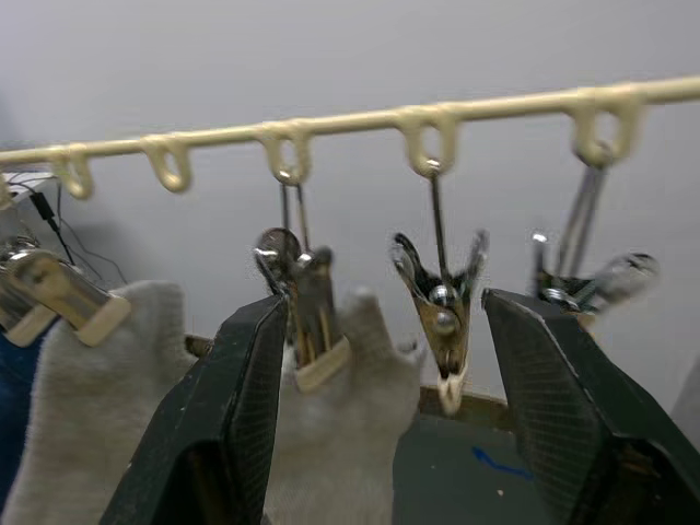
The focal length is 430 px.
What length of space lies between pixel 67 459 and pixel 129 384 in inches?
1.17

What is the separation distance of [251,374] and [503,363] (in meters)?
0.058

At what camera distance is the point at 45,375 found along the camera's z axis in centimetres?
12.7

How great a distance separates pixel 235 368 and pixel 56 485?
0.105 metres

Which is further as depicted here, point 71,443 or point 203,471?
point 71,443

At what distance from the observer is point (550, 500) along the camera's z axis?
0.070 meters

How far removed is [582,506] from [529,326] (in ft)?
0.099

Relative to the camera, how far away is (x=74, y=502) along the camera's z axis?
0.126m

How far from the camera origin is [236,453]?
0.064 meters

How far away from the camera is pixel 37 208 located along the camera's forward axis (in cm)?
82.8

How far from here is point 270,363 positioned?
8.4 centimetres

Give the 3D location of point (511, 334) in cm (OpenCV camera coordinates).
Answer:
(3.5, 1.6, 9.1)

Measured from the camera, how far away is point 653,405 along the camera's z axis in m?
0.063

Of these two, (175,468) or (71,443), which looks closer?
(175,468)

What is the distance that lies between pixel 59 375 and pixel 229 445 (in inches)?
3.84

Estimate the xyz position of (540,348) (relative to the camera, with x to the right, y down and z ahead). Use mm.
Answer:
(35, 16, 77)

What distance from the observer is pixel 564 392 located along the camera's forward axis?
6.9 cm

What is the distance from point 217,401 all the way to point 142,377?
8.3 centimetres

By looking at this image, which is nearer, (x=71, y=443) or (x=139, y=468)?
(x=139, y=468)

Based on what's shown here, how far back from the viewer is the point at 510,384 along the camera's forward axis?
92 mm

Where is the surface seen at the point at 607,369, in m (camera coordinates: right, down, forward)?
(0.041, 0.017, 0.067)
